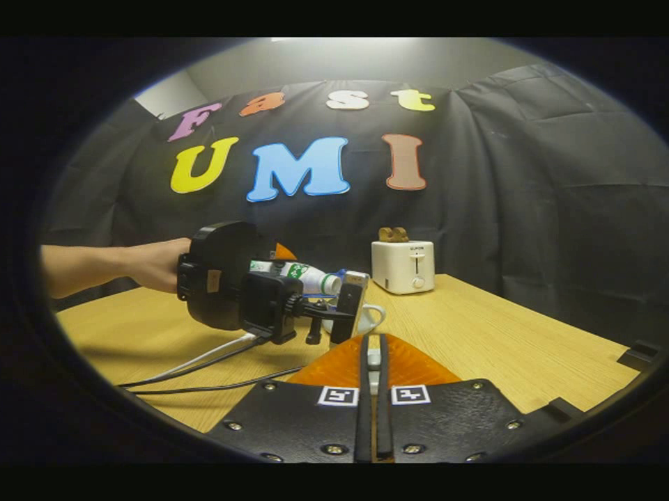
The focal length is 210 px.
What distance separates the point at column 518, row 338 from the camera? 187 millimetres
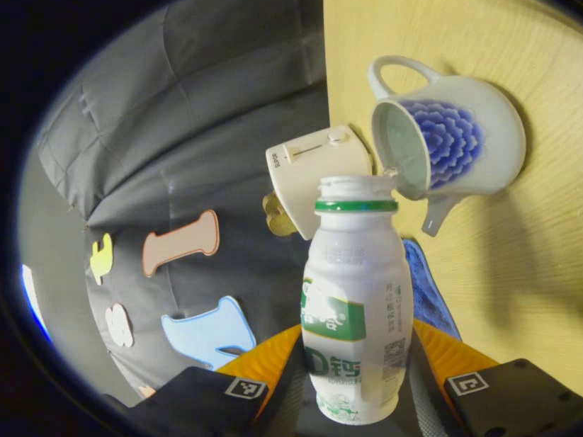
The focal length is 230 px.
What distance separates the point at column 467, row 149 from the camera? 75 millimetres
